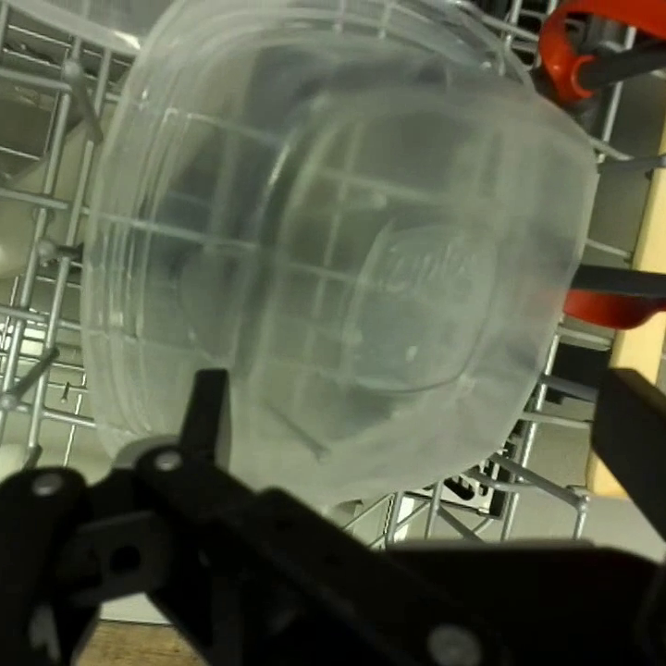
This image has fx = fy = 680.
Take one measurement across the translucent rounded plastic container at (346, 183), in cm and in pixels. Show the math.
True size: about 15.6 cm
Edges: (96, 176), (562, 302)
Size in pixels = sqrt((562 - 96)^2 + (302 - 176)^2) = 483 px
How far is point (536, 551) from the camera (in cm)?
9.7
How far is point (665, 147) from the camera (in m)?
0.299
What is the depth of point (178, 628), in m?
0.110
